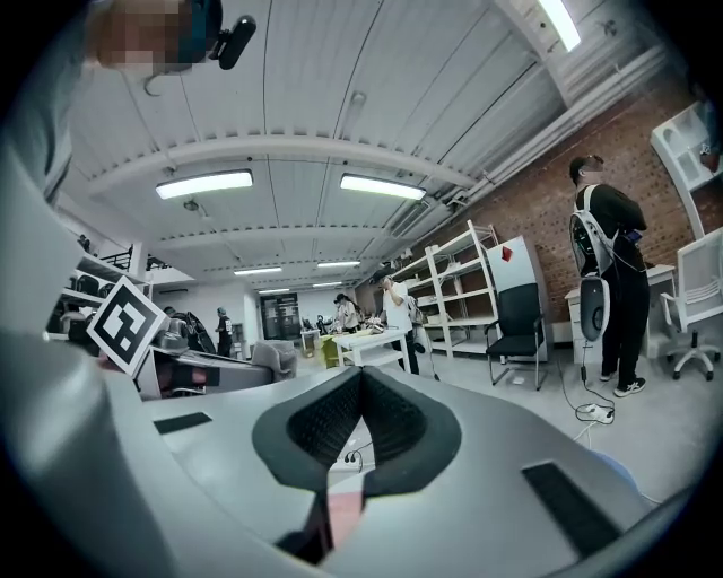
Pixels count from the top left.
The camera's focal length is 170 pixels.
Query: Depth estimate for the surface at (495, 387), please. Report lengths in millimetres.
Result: Roughly 1296 millimetres from the viewpoint.
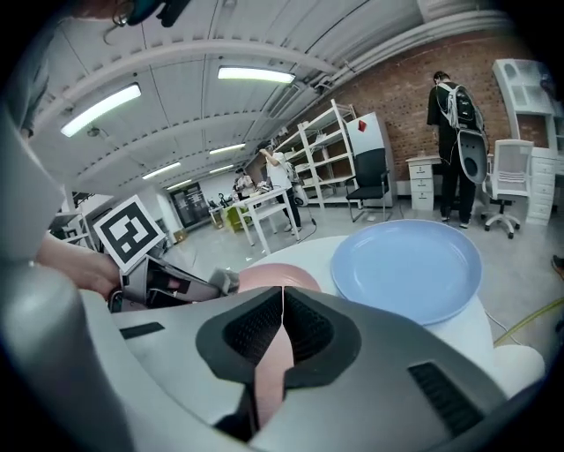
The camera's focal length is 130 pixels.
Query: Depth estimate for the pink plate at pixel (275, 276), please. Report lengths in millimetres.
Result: Roughly 287 millimetres from the viewpoint.
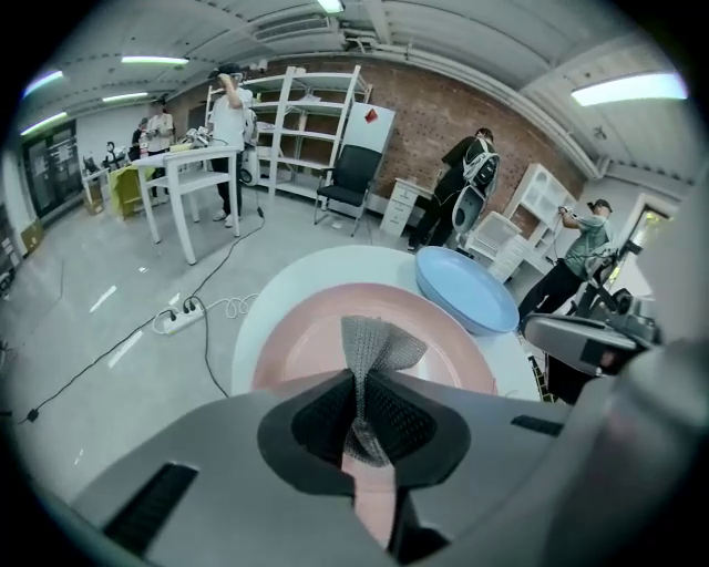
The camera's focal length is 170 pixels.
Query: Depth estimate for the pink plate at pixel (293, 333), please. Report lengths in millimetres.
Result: Roughly 171 millimetres from the viewpoint.
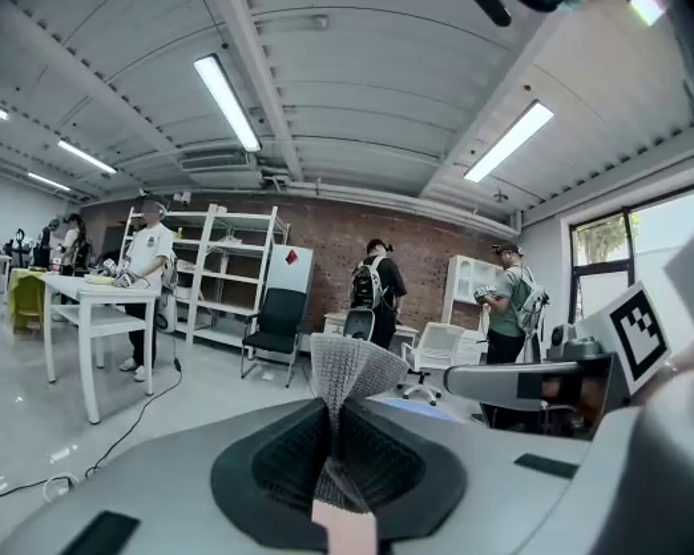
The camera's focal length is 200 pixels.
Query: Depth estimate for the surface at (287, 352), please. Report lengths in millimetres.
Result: Roughly 1671 millimetres from the viewpoint.
